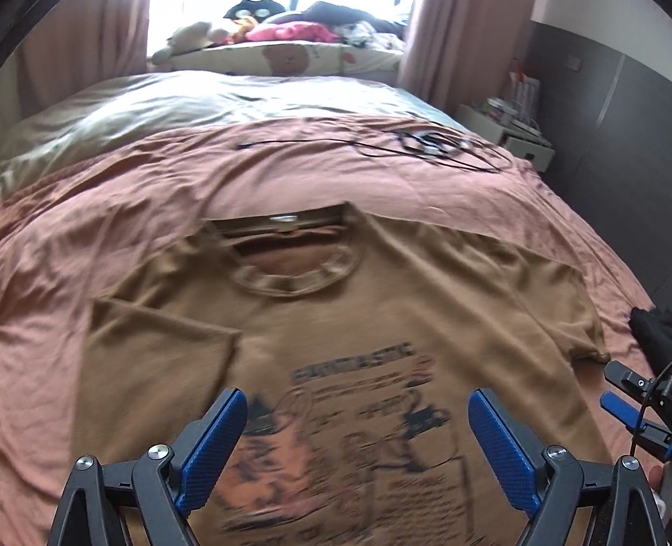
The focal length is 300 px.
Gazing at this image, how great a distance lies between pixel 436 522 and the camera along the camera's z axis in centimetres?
15.0

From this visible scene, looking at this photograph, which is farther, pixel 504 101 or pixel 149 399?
pixel 504 101

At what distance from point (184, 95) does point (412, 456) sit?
903 mm

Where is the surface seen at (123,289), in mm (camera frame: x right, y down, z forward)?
(-242, 11, 277)

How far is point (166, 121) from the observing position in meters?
0.556

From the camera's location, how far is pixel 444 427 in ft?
0.685

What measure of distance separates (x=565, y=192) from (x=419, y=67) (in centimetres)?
93.8

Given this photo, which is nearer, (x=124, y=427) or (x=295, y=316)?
(x=124, y=427)

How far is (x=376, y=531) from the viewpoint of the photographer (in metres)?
0.148

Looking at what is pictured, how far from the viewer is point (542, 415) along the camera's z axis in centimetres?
20.6

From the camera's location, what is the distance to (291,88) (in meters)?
0.891

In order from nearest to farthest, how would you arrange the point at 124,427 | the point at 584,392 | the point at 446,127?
the point at 124,427 → the point at 584,392 → the point at 446,127

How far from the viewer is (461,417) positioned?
21.4 cm

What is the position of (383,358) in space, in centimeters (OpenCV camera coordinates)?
(4.2, 7.6, 25.8)

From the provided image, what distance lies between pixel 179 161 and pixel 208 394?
43.4cm

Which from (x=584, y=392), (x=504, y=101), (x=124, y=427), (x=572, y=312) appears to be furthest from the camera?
(x=504, y=101)

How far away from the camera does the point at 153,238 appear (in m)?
0.332

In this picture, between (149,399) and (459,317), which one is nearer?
(149,399)

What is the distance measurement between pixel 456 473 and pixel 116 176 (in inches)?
26.51

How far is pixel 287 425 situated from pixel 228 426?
0.458 feet

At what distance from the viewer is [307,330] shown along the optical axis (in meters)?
0.273

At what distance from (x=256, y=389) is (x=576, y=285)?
466mm

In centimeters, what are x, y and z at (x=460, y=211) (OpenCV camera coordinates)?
(18.7, -9.6, 41.8)
